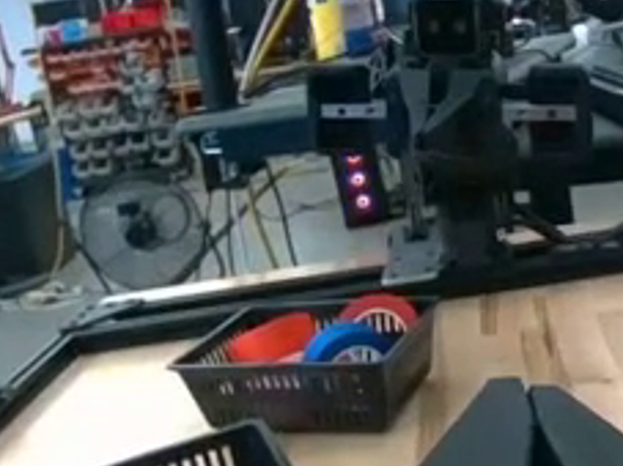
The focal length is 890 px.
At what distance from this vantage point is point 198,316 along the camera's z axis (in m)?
0.821

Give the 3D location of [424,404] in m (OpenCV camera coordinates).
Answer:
(0.077, 0.115, 0.588)

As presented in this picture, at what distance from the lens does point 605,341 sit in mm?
621

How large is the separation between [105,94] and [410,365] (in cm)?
384.1

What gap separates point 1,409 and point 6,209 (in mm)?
3713

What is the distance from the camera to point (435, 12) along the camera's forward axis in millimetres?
597

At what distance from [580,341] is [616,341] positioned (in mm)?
26

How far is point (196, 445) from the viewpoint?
476 mm

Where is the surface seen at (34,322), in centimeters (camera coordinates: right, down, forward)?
(-107.0, 35.6, 369.1)

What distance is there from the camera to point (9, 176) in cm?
419.7

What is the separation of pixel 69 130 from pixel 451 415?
3925 mm

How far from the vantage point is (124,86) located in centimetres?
420.2

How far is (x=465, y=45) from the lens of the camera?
60.1cm

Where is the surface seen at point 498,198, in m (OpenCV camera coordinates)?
(0.161, -0.029, 0.748)

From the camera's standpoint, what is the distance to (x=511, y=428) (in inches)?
3.47

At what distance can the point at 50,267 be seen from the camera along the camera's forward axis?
14.296 ft

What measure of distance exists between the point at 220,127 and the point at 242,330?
0.669 metres
